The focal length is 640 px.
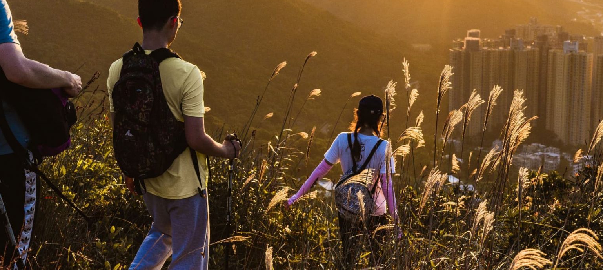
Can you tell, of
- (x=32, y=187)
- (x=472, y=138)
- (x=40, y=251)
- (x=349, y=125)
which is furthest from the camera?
(x=472, y=138)

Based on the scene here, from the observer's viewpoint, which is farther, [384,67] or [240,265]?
[384,67]

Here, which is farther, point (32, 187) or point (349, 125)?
point (349, 125)

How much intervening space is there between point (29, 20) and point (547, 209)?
48428 millimetres

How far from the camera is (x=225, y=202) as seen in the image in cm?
365

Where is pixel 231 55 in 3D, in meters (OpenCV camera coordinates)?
(-6.28, -7.13, 57.64)

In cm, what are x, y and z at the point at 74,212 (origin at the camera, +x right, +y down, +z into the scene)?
(-119, 40, 345)

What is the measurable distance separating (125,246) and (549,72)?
63.5 metres

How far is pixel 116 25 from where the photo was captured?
52.1m

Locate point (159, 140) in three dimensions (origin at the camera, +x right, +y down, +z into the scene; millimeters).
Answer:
(-531, 21, 2442)

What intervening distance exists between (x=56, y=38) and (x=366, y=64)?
1059 inches

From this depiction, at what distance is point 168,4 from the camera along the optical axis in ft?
8.12

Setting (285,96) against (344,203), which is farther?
(285,96)

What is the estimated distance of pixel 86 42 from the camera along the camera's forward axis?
4802cm

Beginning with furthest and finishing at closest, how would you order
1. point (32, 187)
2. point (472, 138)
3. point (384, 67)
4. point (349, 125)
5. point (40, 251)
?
point (384, 67) → point (472, 138) → point (349, 125) → point (40, 251) → point (32, 187)

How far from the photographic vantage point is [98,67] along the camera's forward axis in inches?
1803

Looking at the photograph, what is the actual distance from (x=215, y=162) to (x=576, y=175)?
2.47 meters

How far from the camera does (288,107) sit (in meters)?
3.80

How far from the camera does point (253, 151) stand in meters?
4.33

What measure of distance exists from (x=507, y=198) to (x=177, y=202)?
97.6 inches

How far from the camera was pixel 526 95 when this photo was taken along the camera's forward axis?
63.4 m

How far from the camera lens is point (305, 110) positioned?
163ft

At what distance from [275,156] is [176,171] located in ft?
4.51
